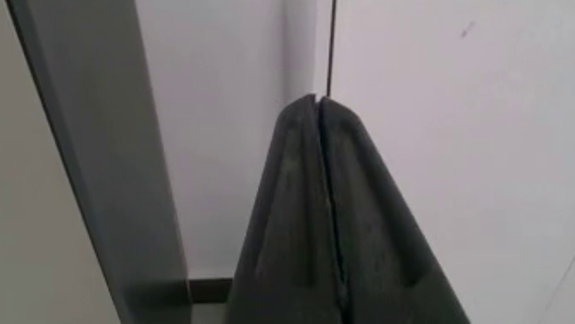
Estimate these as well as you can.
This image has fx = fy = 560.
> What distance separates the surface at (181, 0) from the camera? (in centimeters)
The camera is 61.4 centimetres from the surface at (181, 0).
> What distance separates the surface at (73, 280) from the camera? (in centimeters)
The camera is 49.7 centimetres from the surface at (73, 280).
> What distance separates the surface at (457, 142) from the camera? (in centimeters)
The camera is 41.2 centimetres from the surface at (457, 142).
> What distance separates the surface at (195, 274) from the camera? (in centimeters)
The camera is 95.2 centimetres from the surface at (195, 274).
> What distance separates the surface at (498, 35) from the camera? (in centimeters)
The camera is 35.5 centimetres from the surface at (498, 35).
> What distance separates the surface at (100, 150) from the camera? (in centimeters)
The camera is 46.4 centimetres from the surface at (100, 150).
